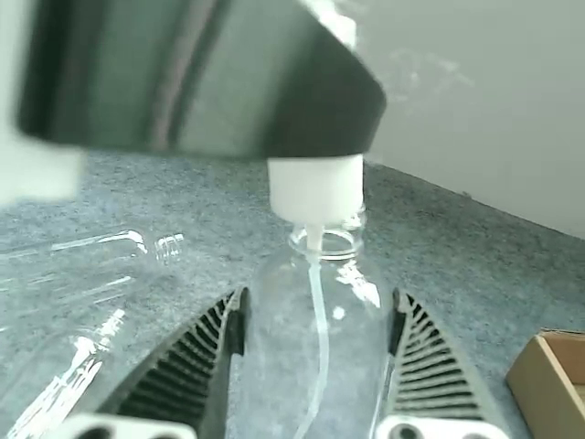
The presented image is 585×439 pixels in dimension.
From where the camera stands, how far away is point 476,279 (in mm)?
328

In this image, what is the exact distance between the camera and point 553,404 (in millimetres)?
210

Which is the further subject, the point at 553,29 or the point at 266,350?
the point at 553,29

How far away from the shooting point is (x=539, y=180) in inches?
15.60

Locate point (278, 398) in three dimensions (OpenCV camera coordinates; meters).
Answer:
(-0.007, 0.050, 0.116)

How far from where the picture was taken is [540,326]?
0.298 m

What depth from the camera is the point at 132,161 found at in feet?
1.218

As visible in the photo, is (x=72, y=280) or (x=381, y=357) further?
(x=72, y=280)

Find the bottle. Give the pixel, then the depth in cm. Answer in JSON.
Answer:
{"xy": [314, 357], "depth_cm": 10.8}

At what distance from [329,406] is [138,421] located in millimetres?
55

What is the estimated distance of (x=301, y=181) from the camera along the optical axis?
0.093 metres

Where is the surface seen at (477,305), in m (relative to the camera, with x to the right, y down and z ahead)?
(0.128, 0.062, 0.303)

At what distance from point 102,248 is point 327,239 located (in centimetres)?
22.2

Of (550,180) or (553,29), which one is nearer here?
(553,29)

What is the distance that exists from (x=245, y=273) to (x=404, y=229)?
0.155m

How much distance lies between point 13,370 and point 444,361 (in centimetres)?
20.9

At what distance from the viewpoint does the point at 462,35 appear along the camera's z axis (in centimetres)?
36.6

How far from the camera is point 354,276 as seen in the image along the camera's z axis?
11.0cm
